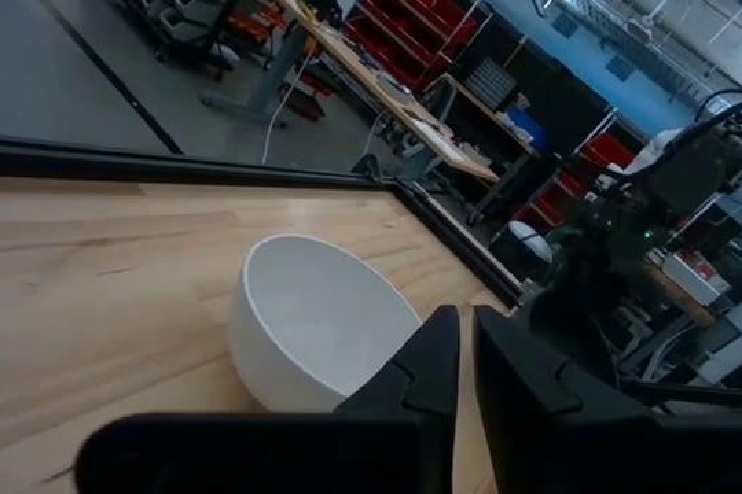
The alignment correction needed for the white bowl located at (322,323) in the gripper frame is 9.3 cm left and 11.6 cm down.
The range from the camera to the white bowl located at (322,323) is 34.8 cm.
